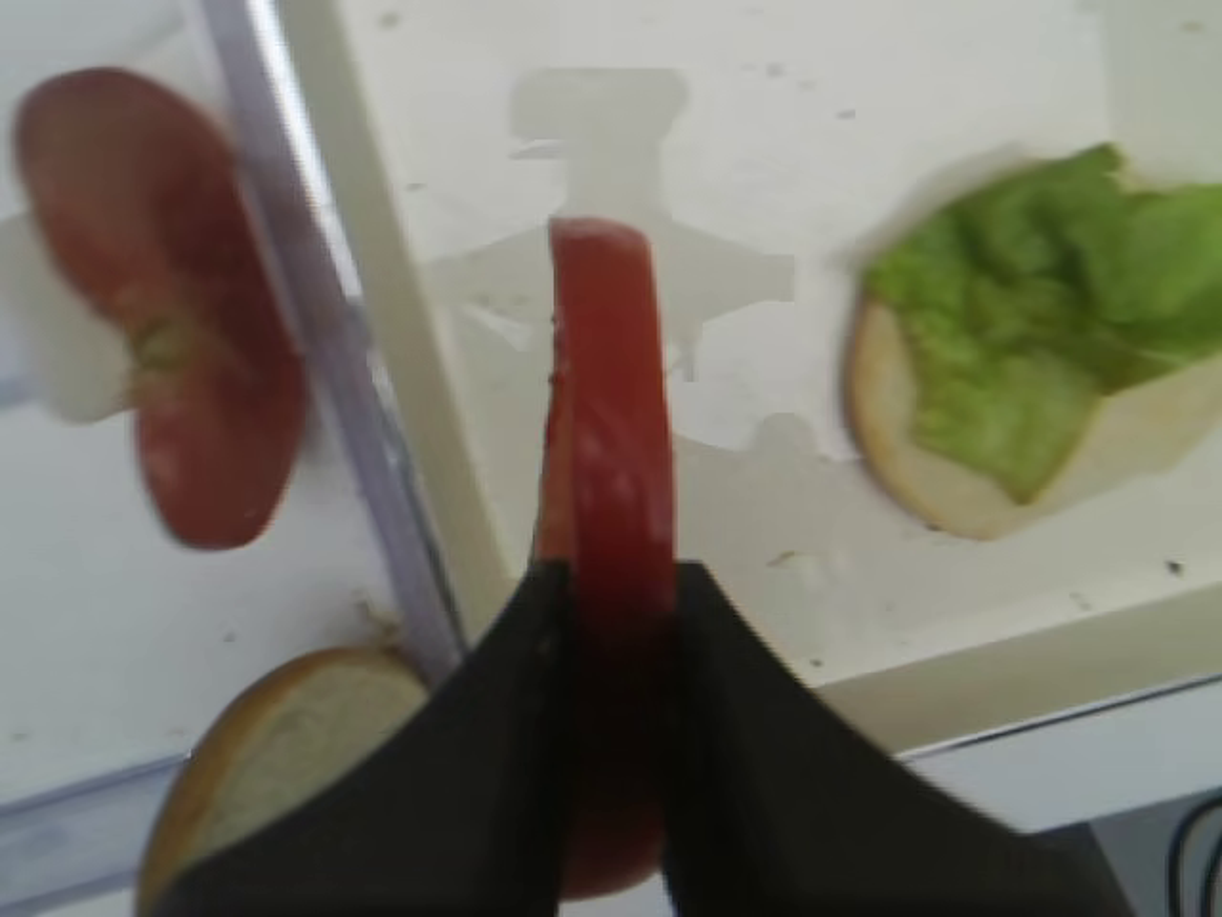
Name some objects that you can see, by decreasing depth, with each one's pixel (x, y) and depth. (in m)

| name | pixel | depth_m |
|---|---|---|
| white tray | [123, 642] | 0.252 |
| bread bun | [1148, 428] | 0.222 |
| white tray | [764, 149] | 0.215 |
| bread bun | [312, 721] | 0.208 |
| green lettuce leaf | [1045, 293] | 0.201 |

